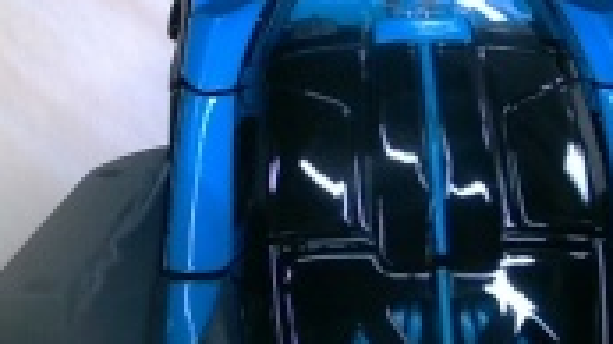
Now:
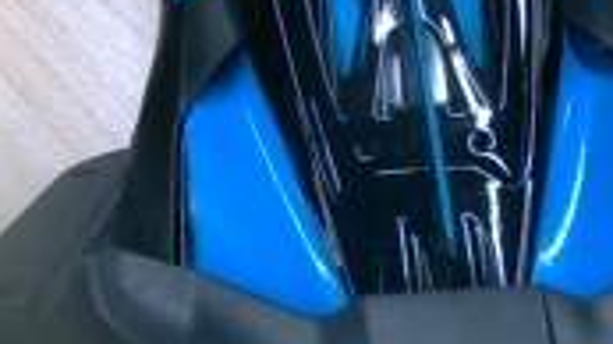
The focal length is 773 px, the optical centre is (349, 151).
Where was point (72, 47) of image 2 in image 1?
out of view
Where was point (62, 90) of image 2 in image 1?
out of view
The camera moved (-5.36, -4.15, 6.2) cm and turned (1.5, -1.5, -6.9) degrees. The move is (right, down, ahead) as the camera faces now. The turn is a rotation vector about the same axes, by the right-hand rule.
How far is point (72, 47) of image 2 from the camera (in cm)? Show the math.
In image 1: out of view, so can't triangulate
Estimated depth ~ 12.7 cm
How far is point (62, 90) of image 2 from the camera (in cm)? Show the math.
In image 1: out of view, so can't triangulate
Estimated depth ~ 12.3 cm
